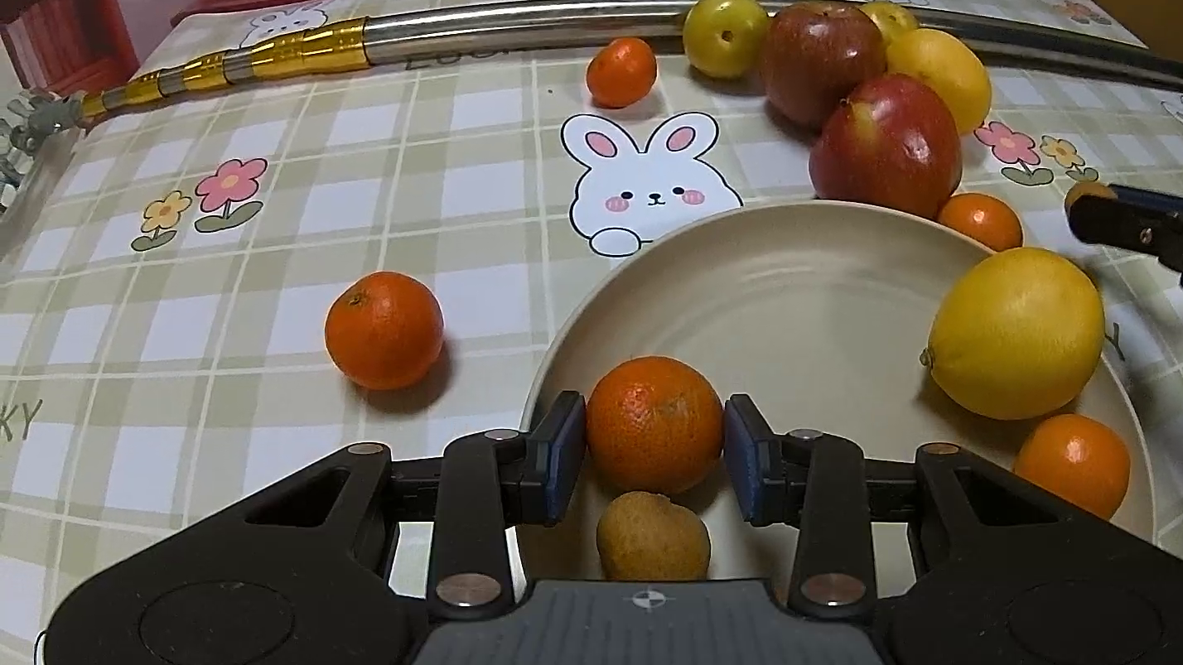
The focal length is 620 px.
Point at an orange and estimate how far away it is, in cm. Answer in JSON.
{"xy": [651, 416], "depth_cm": 14.3}
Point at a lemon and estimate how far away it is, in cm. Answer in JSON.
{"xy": [1019, 330], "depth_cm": 15.5}
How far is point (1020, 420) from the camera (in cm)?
16.6
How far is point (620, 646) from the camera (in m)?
0.053
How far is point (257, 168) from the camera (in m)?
0.265
